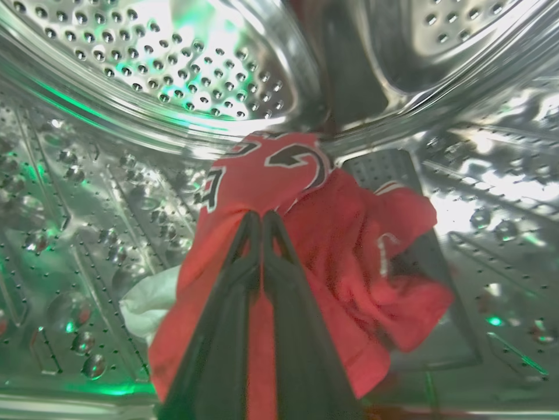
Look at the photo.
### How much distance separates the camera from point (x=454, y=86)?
The depth is 0.278 m.

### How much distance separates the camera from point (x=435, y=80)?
The depth is 0.290 m.

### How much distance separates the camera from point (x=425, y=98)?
The depth is 0.297 m.

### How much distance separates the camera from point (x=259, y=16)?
The depth is 0.244 m.

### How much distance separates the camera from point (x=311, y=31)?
The depth is 0.255 m.

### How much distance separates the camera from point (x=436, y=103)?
The depth is 0.291 m.

